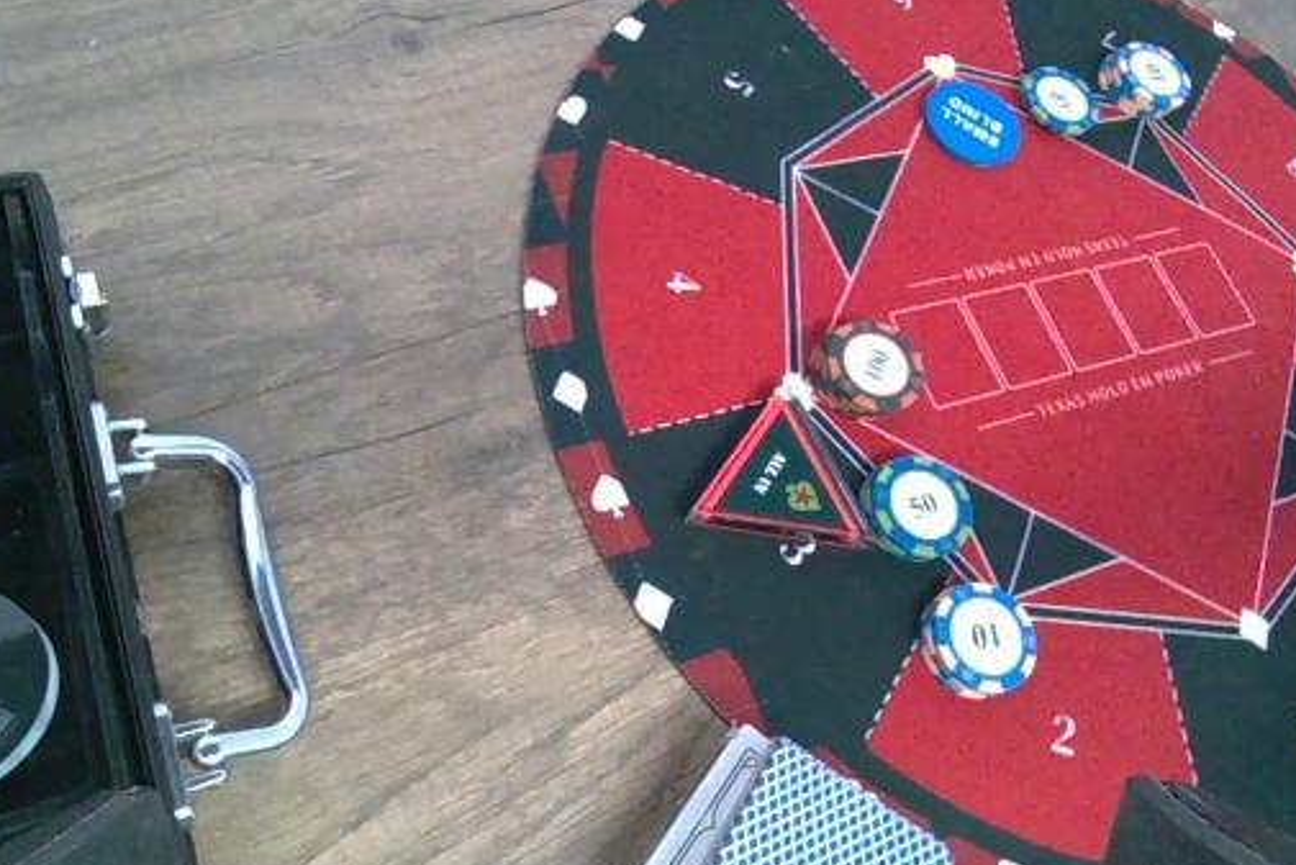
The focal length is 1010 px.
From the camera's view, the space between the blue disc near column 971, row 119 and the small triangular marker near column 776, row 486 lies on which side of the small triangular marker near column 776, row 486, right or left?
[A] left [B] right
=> B
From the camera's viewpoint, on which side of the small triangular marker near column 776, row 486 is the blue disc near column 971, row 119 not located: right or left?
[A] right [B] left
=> B
